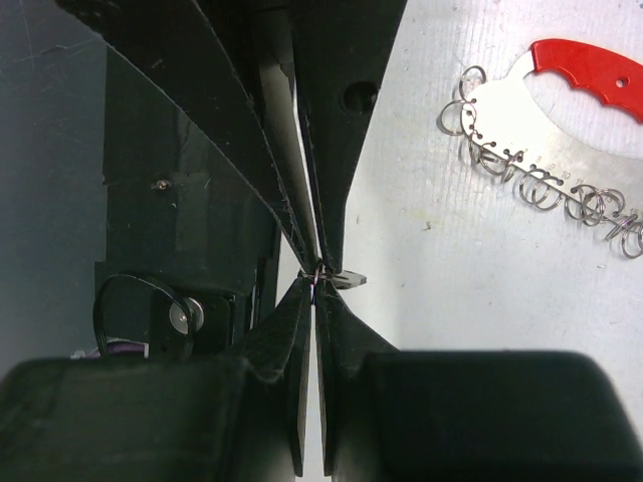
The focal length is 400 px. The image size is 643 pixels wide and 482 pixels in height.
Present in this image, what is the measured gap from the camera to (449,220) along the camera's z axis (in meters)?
0.277

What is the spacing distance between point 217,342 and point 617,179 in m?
0.301

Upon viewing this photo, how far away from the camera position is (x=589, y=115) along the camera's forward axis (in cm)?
25.5

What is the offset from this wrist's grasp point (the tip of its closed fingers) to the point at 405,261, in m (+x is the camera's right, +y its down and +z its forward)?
(0.065, -0.003, 0.136)

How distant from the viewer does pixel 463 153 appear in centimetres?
27.1

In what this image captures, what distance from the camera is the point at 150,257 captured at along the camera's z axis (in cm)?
32.4

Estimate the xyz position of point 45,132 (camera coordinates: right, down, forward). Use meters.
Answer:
(-0.234, -0.092, 0.334)

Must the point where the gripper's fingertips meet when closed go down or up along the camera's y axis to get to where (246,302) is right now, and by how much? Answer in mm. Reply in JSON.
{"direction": "down", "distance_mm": 31}

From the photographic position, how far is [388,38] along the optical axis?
76 millimetres

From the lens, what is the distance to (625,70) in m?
0.246

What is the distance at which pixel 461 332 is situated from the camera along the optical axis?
0.924 ft

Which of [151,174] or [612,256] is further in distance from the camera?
[151,174]

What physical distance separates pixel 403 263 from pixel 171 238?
184 millimetres

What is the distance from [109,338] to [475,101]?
1.130 ft

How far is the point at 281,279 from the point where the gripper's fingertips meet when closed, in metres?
0.160

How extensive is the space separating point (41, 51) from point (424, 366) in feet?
1.368

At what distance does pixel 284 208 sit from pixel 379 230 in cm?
17.5

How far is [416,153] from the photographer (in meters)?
0.277

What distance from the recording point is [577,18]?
0.824ft

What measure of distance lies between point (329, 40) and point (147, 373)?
0.221ft

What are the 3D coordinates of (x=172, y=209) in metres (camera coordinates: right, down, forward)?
(-0.118, -0.024, 0.317)

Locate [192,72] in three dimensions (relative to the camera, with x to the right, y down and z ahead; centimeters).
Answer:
(-2.5, -3.3, 7.9)

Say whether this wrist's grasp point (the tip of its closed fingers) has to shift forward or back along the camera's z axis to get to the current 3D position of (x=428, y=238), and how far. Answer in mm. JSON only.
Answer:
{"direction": "forward", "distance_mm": 131}

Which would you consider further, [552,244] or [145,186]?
[145,186]

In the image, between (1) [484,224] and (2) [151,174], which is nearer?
(1) [484,224]
